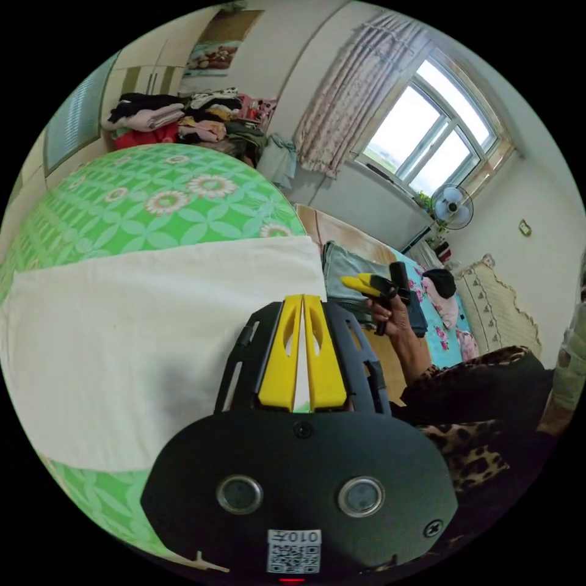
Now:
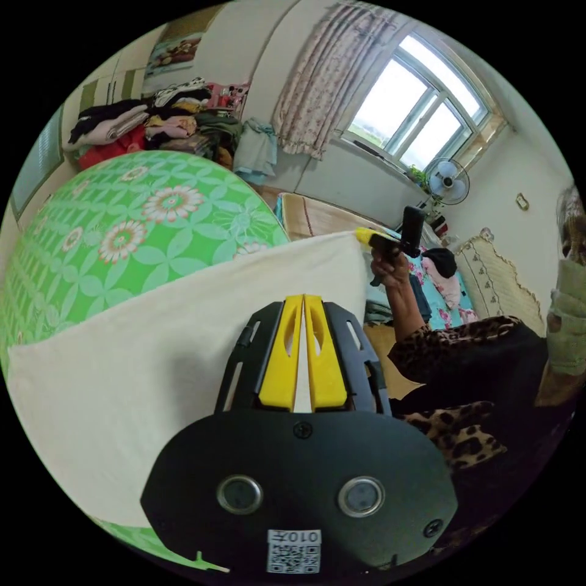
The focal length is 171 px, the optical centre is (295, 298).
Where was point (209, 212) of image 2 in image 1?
[241, 197]
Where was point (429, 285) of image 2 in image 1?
[427, 304]
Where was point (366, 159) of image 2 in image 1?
[377, 182]
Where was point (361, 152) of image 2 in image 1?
[372, 175]
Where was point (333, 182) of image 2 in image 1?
[344, 202]
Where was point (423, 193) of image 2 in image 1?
[429, 218]
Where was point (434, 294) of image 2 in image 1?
[432, 312]
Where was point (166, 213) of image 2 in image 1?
[206, 191]
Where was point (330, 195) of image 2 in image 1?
[340, 214]
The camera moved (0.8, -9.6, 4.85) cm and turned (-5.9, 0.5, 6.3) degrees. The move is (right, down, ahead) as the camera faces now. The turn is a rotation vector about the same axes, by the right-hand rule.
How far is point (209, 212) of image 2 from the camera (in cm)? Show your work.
In image 1: (241, 197)
Lens distortion: too large to triangulate
Depth ≈ 27.9 cm
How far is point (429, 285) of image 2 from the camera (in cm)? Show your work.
In image 1: (427, 304)
Lens distortion: too large to triangulate
Depth ≈ 116.1 cm
